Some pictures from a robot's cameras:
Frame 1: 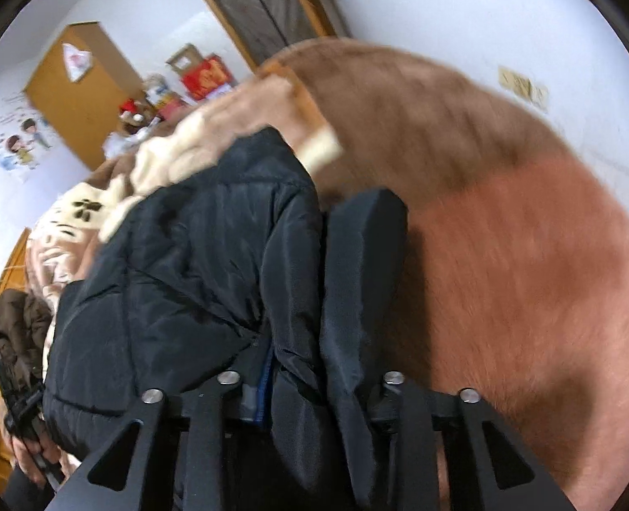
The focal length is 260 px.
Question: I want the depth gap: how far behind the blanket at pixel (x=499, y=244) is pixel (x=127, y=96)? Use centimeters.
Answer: about 127.8 cm

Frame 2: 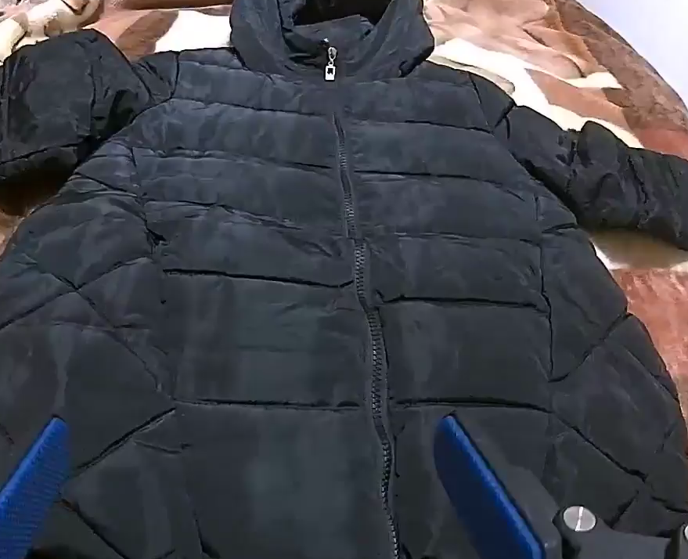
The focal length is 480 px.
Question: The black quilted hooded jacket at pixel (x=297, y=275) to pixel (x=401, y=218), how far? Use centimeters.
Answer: about 11.8 cm

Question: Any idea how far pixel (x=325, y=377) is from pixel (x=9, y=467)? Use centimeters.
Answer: about 20.7 cm

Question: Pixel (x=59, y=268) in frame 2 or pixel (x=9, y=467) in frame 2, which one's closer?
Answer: pixel (x=9, y=467) in frame 2

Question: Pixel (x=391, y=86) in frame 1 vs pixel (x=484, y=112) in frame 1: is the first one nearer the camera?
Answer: no

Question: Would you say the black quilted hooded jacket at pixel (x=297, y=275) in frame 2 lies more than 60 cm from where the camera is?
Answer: no

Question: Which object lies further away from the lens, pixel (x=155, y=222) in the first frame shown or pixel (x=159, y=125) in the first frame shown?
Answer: pixel (x=159, y=125) in the first frame shown

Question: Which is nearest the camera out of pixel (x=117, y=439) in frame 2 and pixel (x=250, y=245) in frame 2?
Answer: pixel (x=117, y=439) in frame 2

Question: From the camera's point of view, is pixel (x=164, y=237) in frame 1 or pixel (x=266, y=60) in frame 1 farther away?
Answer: pixel (x=266, y=60) in frame 1

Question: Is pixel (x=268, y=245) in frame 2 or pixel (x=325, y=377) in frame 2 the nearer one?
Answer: pixel (x=325, y=377) in frame 2

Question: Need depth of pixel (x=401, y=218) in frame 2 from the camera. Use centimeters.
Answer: about 39.1 cm

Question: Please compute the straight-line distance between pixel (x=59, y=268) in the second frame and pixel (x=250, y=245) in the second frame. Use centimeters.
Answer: about 12.9 cm

